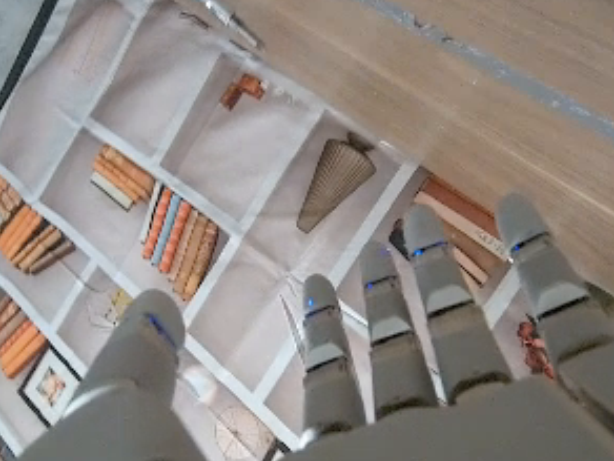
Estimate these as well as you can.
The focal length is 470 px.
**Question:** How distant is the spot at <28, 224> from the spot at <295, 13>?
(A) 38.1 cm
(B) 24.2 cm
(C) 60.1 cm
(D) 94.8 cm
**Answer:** (C) 60.1 cm

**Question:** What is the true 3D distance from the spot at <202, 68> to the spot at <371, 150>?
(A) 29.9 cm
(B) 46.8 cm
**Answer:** (A) 29.9 cm

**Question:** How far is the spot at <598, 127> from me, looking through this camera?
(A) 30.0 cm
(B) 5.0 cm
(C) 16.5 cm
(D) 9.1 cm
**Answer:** (A) 30.0 cm

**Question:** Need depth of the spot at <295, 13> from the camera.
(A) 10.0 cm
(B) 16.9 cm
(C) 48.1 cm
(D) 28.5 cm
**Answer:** (C) 48.1 cm

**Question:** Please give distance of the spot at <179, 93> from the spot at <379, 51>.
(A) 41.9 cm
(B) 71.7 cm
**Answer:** (A) 41.9 cm

